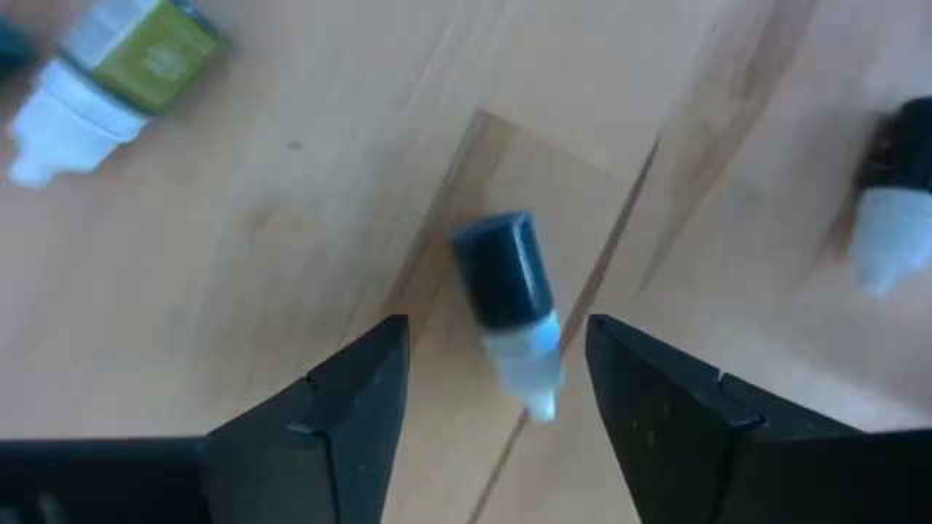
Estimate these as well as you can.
Prompt: If the green-labelled bottle at (115, 63) must leave the photo by the nearest side, which way does it travel, left or right?
Response: left

Prompt: Looking at this photo, which side of the green-labelled bottle at (115, 63) holds the dark-capped bottle at (510, 309), left or right?
Response: right

